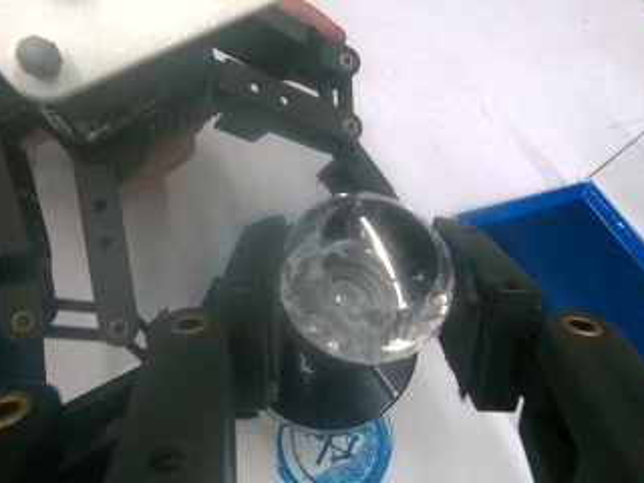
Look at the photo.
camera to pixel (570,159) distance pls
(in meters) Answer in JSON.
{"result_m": 0.266}

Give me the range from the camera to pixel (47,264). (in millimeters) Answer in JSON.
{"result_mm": 114}

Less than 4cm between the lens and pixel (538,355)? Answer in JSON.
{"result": false}

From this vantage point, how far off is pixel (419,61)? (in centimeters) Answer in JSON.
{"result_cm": 30.6}

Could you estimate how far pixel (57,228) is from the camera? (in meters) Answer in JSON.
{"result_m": 0.208}

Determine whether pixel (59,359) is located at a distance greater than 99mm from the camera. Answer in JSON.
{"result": true}

